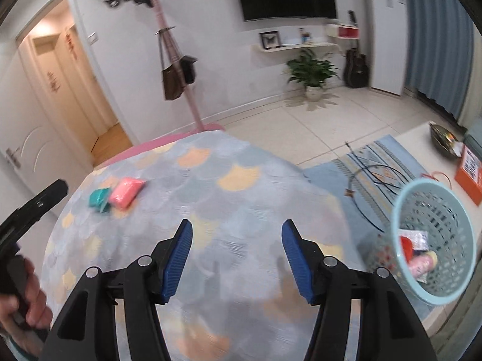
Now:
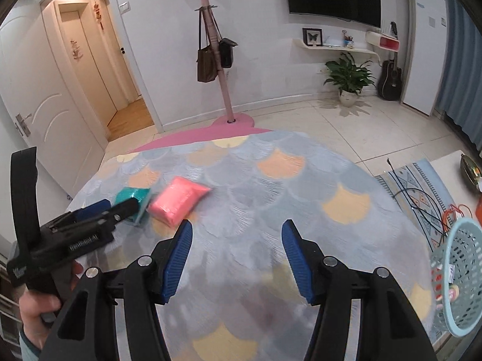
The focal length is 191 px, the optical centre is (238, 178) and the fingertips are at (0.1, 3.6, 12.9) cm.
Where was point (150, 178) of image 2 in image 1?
[112, 182]
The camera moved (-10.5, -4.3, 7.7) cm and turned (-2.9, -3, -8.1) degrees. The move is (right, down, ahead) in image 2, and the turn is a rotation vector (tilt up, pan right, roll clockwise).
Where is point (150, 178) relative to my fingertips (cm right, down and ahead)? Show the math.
Same point in image 1: (112, 182)
Lens distortion: too large to triangulate
Depth ≈ 25.5 cm
Right of the camera ≈ -12.8 cm
Down from the camera ≈ 0.0 cm
Offset = (right, down, depth) - fingertips = (-12.8, 0.0, 25.5) - (0.1, 3.6, 12.9) = (-12.9, -3.6, 12.6) cm
Is that point where the fingertips would close? no
